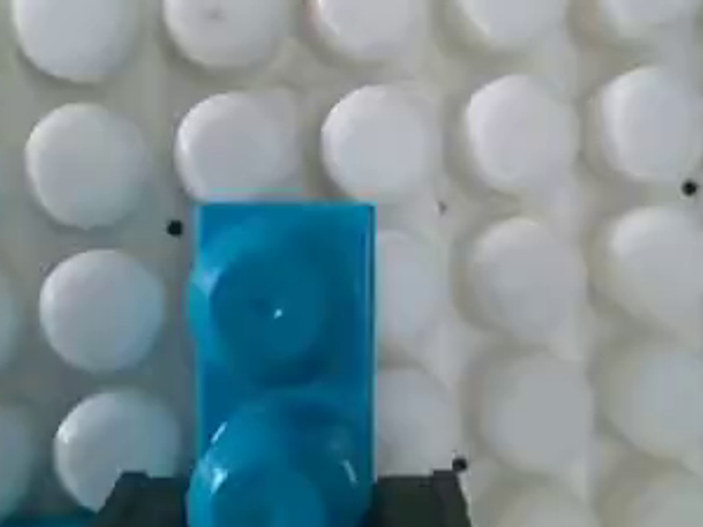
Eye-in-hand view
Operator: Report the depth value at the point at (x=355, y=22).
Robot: approximately 20 centimeters
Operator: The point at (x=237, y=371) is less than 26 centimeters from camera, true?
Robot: yep
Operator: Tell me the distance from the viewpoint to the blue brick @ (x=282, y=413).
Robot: approximately 13 centimeters
